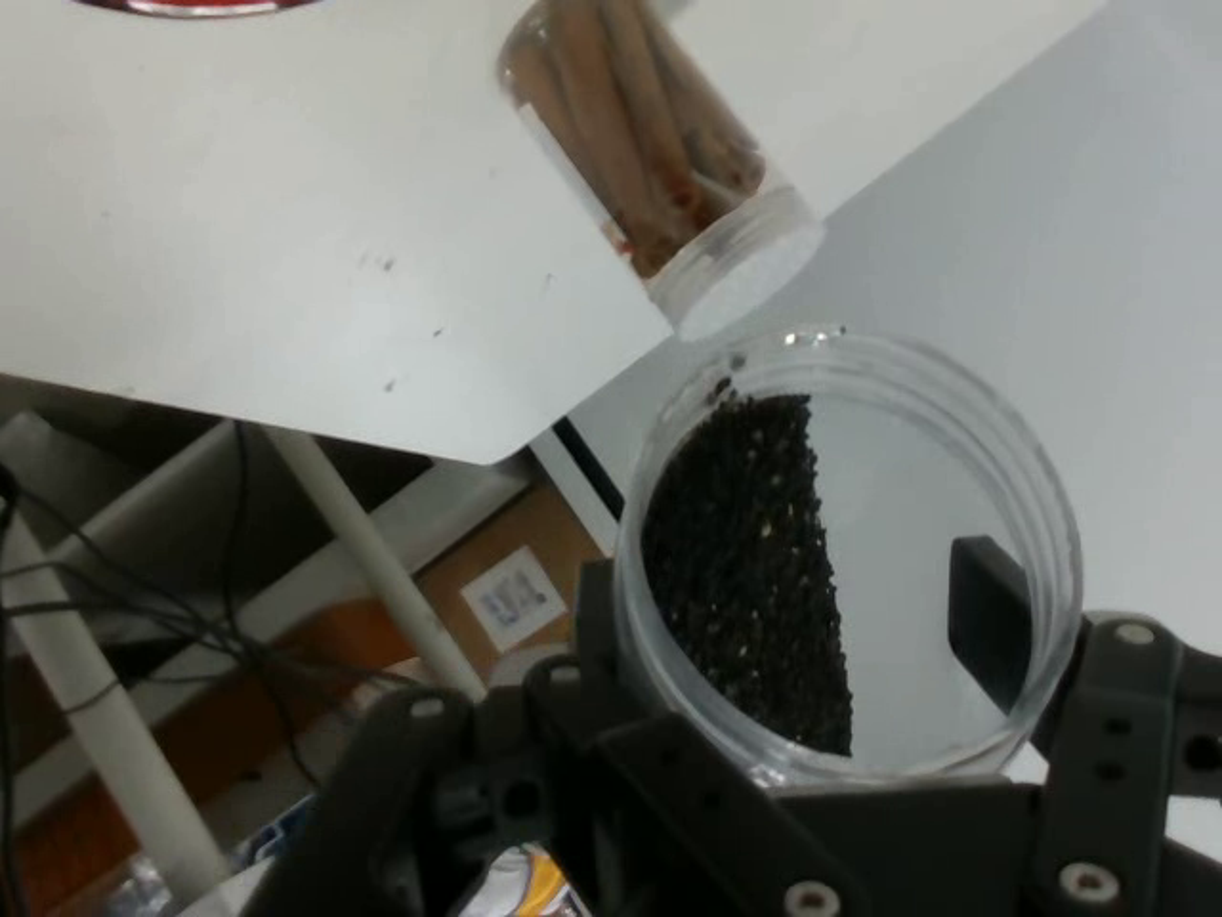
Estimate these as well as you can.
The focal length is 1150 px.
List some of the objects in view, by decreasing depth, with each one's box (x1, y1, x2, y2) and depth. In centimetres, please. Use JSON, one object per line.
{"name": "brown cardboard box", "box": [416, 485, 601, 678], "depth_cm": 143.1}
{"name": "jar of cinnamon sticks", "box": [502, 0, 823, 338], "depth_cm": 38.8}

